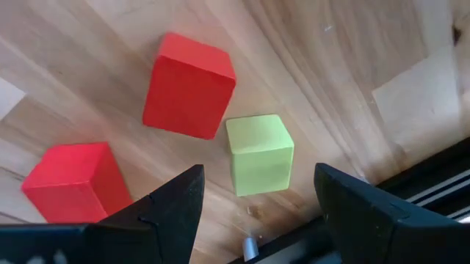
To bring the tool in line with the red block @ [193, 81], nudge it left.
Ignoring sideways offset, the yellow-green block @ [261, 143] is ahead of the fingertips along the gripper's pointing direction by 0.6 cm.
